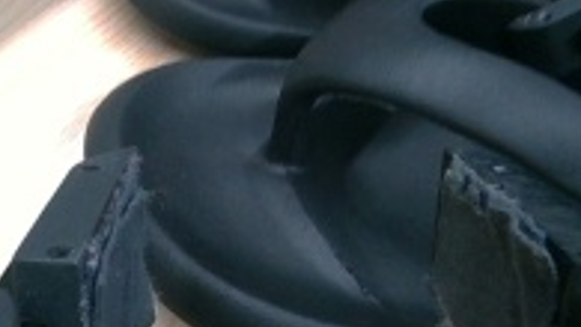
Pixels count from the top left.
<question>At what distance from the camera does the surface at (287, 19) appear in mm? Number only.</question>
<answer>229</answer>
<question>Say which is more distant from the camera: the surface at (192, 215) or the surface at (132, 63).</question>
<answer>surface at (132, 63)</answer>
<question>What's the depth to the surface at (508, 43) in mm? Number only.</question>
<answer>215</answer>
<question>Depth reading at the surface at (135, 63) in mm? Number only.</question>
<answer>222</answer>
<question>Say the depth of the surface at (239, 280). Answer in mm. Number only.</question>
<answer>164</answer>
